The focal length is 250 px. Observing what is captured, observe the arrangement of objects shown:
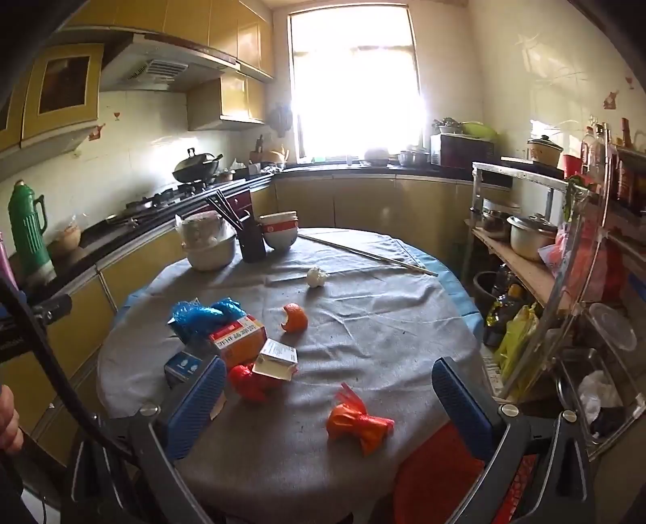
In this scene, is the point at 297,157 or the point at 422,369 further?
the point at 297,157

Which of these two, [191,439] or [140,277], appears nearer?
[191,439]

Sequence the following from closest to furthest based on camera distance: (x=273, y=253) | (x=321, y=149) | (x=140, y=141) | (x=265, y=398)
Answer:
(x=265, y=398) → (x=273, y=253) → (x=140, y=141) → (x=321, y=149)

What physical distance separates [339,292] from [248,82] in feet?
7.24

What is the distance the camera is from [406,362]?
0.33 meters

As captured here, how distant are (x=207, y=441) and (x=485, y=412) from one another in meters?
0.30

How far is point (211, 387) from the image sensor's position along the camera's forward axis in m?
0.10

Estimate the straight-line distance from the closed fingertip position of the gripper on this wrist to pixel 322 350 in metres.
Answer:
0.24

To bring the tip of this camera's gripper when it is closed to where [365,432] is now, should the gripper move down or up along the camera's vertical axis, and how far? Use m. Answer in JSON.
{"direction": "down", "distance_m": 0.108}

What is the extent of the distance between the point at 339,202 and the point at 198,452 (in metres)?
1.77

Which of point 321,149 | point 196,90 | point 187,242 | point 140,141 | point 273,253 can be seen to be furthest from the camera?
point 321,149

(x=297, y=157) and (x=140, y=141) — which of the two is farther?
(x=297, y=157)

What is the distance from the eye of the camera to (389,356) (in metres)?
0.34

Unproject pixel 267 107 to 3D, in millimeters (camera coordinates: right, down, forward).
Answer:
(-574, -1711, 1933)

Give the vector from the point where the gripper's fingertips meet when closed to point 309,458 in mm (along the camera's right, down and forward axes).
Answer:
(-20, 153, 91)

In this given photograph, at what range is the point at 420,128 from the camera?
1808 millimetres

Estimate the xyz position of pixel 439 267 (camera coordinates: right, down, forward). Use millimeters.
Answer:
(266, -37, 547)

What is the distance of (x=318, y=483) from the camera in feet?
0.64

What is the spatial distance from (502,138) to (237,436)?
2.23 meters

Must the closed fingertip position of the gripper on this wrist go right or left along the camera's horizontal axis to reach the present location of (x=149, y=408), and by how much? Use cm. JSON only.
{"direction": "left", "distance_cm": 6.3}

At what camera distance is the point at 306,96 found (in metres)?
1.85

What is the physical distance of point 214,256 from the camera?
0.60m

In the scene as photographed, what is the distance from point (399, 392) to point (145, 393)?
1.213 feet

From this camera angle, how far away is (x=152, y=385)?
293 mm

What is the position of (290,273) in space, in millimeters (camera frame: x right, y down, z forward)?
(-84, -22, 569)

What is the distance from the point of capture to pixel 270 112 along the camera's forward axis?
6.400ft

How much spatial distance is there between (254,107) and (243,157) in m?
0.56
